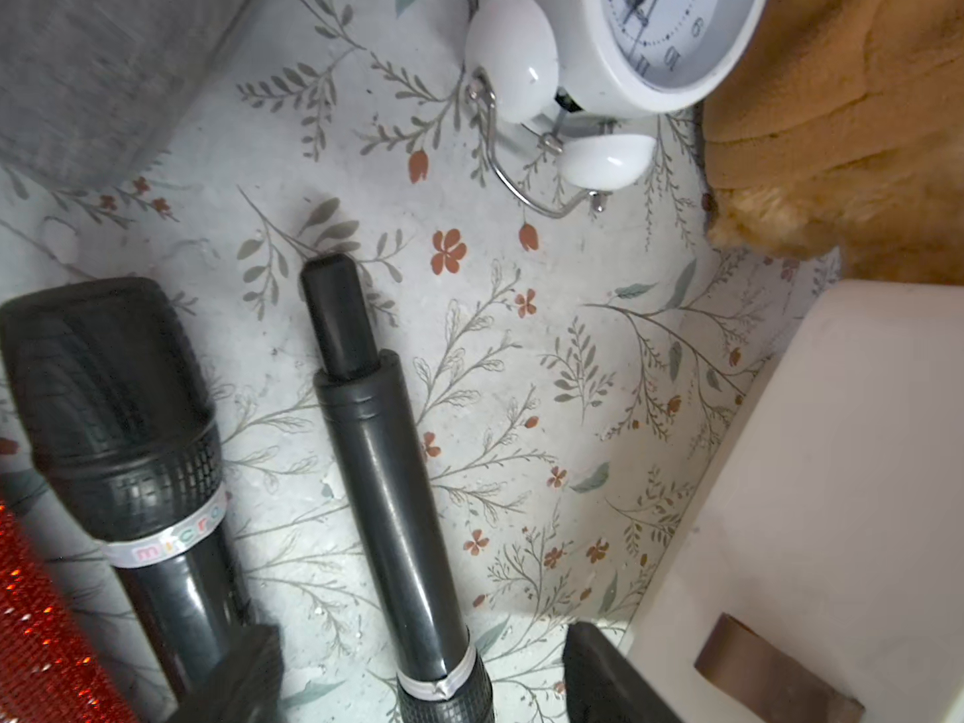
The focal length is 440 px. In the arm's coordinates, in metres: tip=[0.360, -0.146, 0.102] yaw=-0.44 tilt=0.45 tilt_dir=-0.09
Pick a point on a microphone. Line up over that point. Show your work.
Microphone: pixel (394, 509)
Spot straight below the gripper: (347, 480)
Error right in the image ~ 0.014 m
Error up in the image ~ -0.011 m
Image right, in the arm's axes = (cos(yaw), sin(yaw)) = (cos(-0.44), sin(-0.44)) = (0.905, -0.426)
Image up, in the arm's axes = (-sin(yaw), cos(yaw)) = (0.426, 0.905)
Move = error right * image right + error up * image up = 0.014 * (0.905, -0.426) + (-0.011) * (0.426, 0.905) = (0.008, -0.016) m
Target = tip + move = (0.360, -0.146) + (0.008, -0.016) = (0.368, -0.162) m
Distance to move = sqrt(0.008**2 + (-0.016)**2) = 0.018 m
Already lined up (within 0.02 m)? 0.018 < 0.02, so yes
